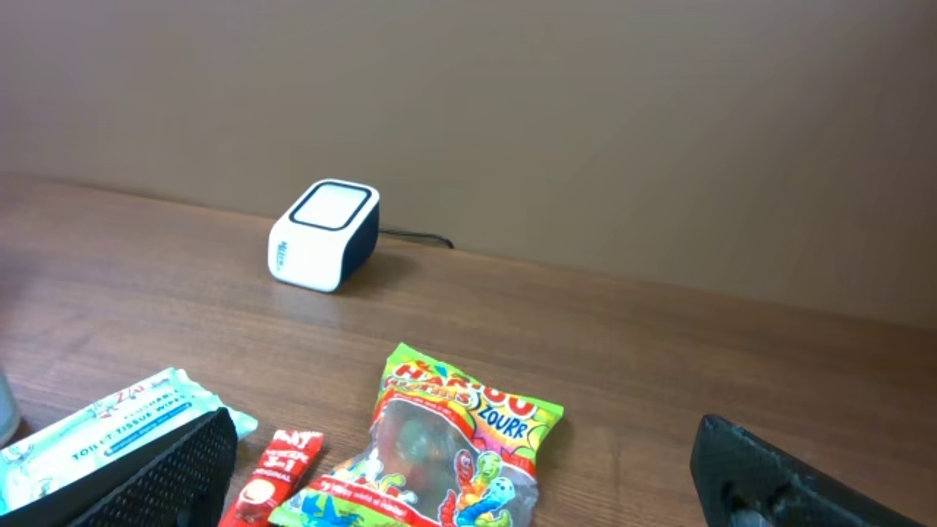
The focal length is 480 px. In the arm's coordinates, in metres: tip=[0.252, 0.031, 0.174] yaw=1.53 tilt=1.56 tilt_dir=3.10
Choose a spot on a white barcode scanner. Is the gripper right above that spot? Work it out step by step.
White barcode scanner: at (324, 234)
Spot straight below the gripper: below the image
Offset right in the image ≈ -0.136 m
Offset up in the image ≈ 0.387 m
Image right, in the arm's axes = (cos(yaw), sin(yaw)) = (cos(1.53), sin(1.53)) = (0.041, 0.999)
Image up, in the arm's axes = (-sin(yaw), cos(yaw)) = (-0.999, 0.041)
Move = offset right * image right + offset up * image up = -0.136 * (0.041, 0.999) + 0.387 * (-0.999, 0.041) = (-0.392, -0.120) m
Goal = tip + move = (0.252, 0.031) + (-0.392, -0.120) = (-0.140, -0.089) m
Length of the move = sqrt((-0.392)^2 + (-0.120)^2) = 0.410 m
Lined up (within 0.02 m)? 0.410 >= 0.02, so no
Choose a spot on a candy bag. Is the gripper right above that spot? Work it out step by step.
Candy bag: at (444, 475)
Spot straight below the gripper: below the image
Offset right in the image ≈ 0.004 m
Offset up in the image ≈ 0.126 m
Image right, in the arm's axes = (cos(yaw), sin(yaw)) = (cos(1.53), sin(1.53)) = (0.041, 0.999)
Image up, in the arm's axes = (-sin(yaw), cos(yaw)) = (-0.999, 0.041)
Move = offset right * image right + offset up * image up = 0.004 * (0.041, 0.999) + 0.126 * (-0.999, 0.041) = (-0.126, 0.009) m
Goal = tip + move = (0.252, 0.031) + (-0.126, 0.009) = (0.126, 0.040) m
Length of the move = sqrt((-0.126)^2 + 0.009^2) = 0.126 m
Lined up (within 0.02 m)? 0.126 >= 0.02, so no
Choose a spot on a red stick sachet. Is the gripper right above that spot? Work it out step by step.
Red stick sachet: at (295, 447)
Spot straight below the gripper: below the image
Offset right in the image ≈ -0.092 m
Offset up in the image ≈ 0.154 m
Image right, in the arm's axes = (cos(yaw), sin(yaw)) = (cos(1.53), sin(1.53)) = (0.041, 0.999)
Image up, in the arm's axes = (-sin(yaw), cos(yaw)) = (-0.999, 0.041)
Move = offset right * image right + offset up * image up = -0.092 * (0.041, 0.999) + 0.154 * (-0.999, 0.041) = (-0.158, -0.086) m
Goal = tip + move = (0.252, 0.031) + (-0.158, -0.086) = (0.094, -0.055) m
Length of the move = sqrt((-0.158)^2 + (-0.086)^2) = 0.180 m
Lined up (within 0.02 m)? 0.180 >= 0.02, so no
